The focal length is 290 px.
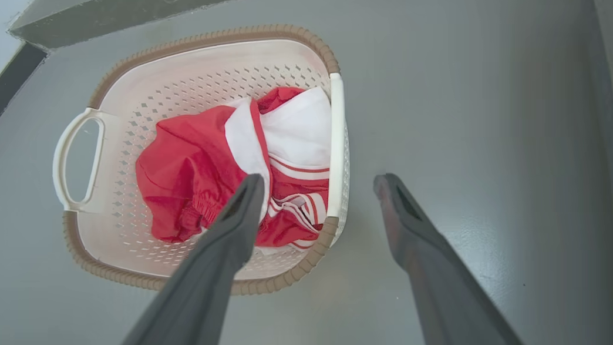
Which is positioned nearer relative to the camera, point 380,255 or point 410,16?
point 380,255

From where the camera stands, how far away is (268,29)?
0.871 ft

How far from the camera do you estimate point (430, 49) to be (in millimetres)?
352

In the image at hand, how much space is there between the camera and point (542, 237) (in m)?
0.273

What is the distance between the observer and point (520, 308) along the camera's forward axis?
0.267m

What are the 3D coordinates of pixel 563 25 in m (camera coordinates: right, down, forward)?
(0.299, -0.170, 0.308)

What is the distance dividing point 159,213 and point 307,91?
8.76 inches

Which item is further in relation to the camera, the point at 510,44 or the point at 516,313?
the point at 510,44

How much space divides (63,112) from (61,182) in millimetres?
375

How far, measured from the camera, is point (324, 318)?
322 millimetres

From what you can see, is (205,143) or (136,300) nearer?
(205,143)

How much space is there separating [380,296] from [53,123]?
0.674 meters

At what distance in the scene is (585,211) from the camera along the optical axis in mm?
265

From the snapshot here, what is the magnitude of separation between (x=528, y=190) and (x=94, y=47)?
2.544 ft

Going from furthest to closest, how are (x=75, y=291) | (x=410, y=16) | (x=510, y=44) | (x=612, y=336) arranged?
(x=75, y=291)
(x=410, y=16)
(x=510, y=44)
(x=612, y=336)

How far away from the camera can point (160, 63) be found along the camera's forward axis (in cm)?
32.5

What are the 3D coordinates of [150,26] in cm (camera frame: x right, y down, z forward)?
(-30.0, -27.9, 53.3)

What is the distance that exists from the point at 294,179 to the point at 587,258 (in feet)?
0.954

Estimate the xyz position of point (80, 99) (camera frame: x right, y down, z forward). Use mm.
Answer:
(-444, -144, 550)

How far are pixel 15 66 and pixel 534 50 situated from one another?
96.6 cm

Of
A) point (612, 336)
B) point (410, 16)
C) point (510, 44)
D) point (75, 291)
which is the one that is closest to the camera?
point (612, 336)

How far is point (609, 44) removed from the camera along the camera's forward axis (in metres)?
0.175

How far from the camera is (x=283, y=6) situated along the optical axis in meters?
0.442
